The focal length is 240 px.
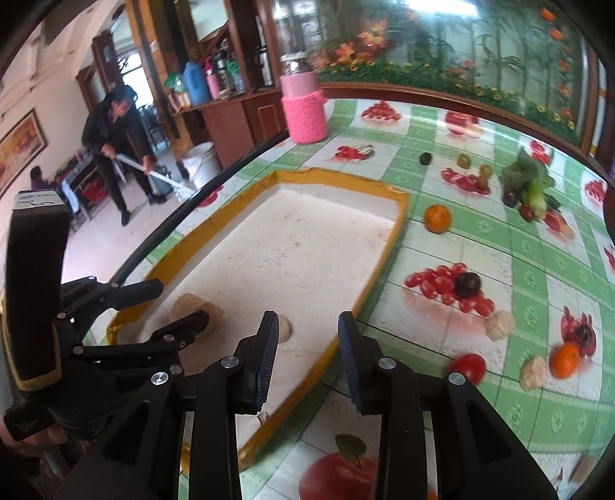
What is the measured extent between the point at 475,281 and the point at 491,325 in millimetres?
43

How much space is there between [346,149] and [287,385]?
15.02 inches

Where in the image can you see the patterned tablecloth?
[516, 411]

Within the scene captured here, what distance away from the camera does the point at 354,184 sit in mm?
249

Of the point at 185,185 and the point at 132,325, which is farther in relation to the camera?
the point at 185,185

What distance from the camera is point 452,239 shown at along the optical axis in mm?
225

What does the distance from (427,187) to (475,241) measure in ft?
0.355

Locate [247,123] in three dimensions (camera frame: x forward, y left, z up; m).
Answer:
(1.265, 0.361, 0.824)

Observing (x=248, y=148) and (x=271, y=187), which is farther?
(x=248, y=148)

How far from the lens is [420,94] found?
0.808 m

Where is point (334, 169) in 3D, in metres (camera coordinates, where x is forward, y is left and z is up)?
(0.349, -0.044, 0.136)

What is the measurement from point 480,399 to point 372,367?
0.042 metres

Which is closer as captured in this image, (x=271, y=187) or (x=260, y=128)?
(x=271, y=187)

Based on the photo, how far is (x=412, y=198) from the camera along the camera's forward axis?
0.912 ft

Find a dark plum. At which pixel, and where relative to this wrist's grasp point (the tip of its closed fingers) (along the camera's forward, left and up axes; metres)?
(467, 285), offset (0.040, -0.139, 0.012)

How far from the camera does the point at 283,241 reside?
0.260 metres

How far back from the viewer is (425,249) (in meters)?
0.223

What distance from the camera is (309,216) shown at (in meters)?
0.279

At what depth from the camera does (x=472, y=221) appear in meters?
0.238

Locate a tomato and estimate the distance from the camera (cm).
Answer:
(469, 367), 12.2 cm
